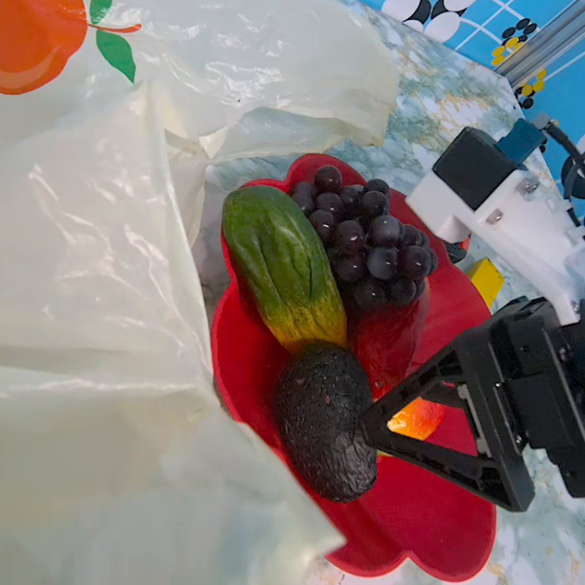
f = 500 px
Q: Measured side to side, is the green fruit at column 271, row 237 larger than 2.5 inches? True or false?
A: false
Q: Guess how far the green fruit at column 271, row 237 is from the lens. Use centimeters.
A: Estimated at 26.6 centimeters.
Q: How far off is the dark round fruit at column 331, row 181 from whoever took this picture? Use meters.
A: Close to 0.324 meters.
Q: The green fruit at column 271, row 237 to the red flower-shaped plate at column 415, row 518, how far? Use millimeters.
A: 181 millimeters
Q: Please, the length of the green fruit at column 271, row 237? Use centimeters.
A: 9.2 centimeters, roughly.
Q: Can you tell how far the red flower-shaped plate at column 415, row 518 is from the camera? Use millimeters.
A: It's 299 millimeters away.
